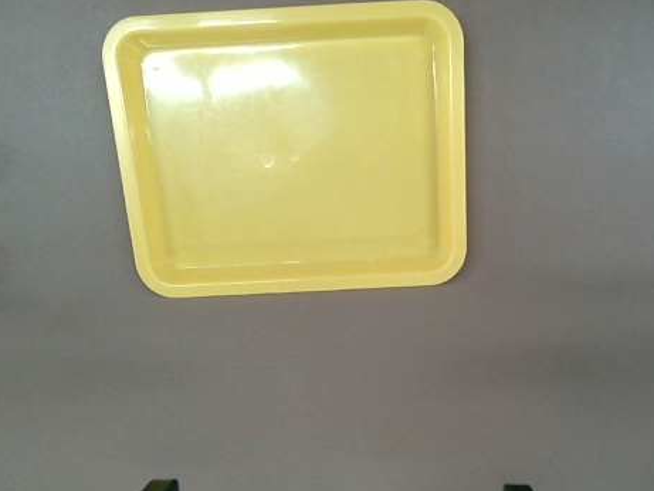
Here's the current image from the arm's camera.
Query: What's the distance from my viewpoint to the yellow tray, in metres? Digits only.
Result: 0.551
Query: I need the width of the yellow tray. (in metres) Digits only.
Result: 0.332
